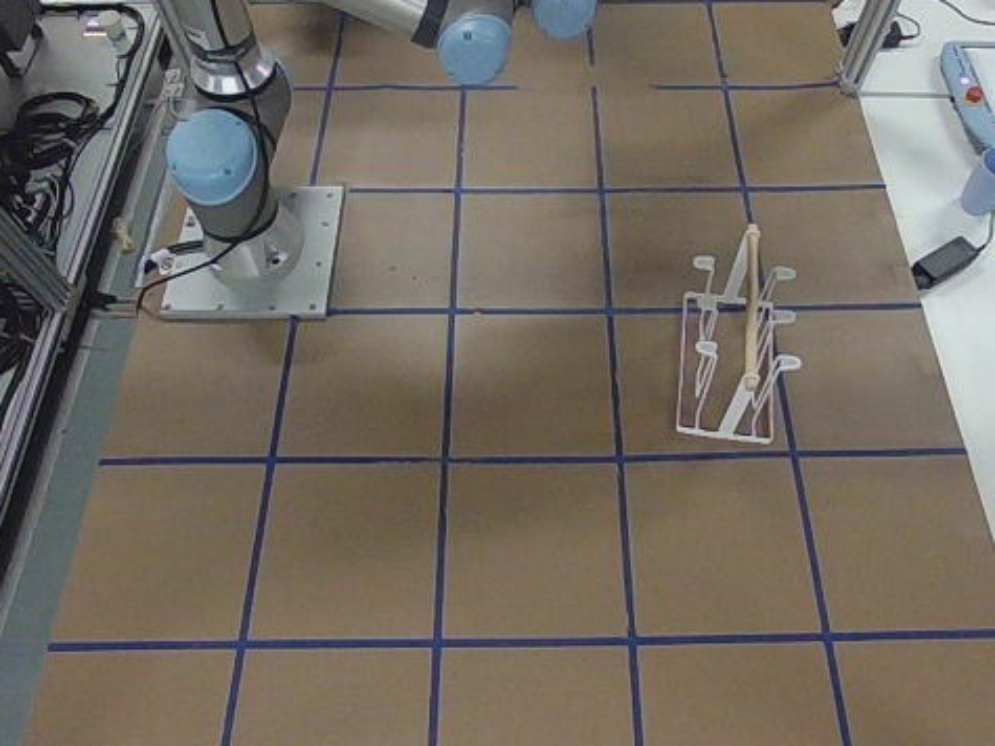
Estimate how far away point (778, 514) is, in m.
1.02
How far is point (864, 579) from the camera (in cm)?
97.8
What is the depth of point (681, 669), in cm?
92.8
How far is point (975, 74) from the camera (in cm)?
149.8
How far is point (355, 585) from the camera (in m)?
0.98
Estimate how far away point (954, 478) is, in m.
1.04
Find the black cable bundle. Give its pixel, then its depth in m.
(28, 164), 2.151 m
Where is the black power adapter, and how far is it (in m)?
(954, 256), 1.295 m
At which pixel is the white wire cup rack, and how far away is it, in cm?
(725, 336), 115.1 cm
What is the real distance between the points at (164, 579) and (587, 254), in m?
0.75
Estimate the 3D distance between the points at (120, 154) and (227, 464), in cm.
160.0
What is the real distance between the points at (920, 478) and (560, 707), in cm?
56.5
